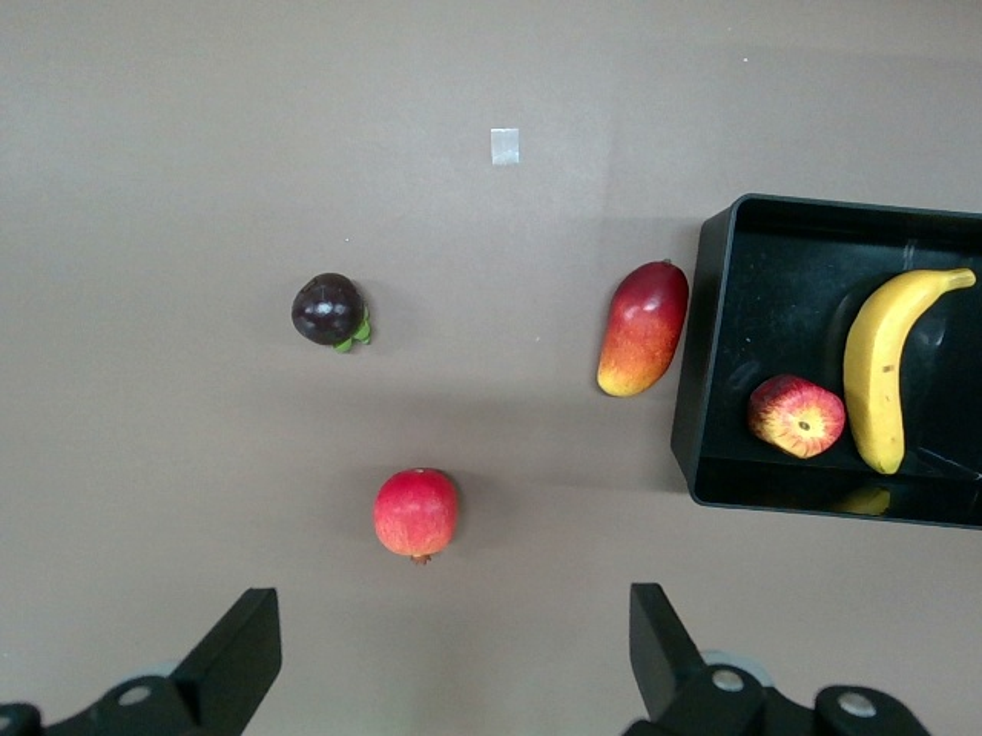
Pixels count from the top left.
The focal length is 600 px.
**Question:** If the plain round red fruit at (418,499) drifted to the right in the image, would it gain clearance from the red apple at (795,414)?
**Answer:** No.

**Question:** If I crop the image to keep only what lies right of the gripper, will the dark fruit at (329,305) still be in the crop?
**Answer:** No.

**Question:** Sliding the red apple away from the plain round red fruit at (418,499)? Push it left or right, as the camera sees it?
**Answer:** Right.

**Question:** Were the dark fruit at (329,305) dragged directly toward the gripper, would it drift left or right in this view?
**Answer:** Right.

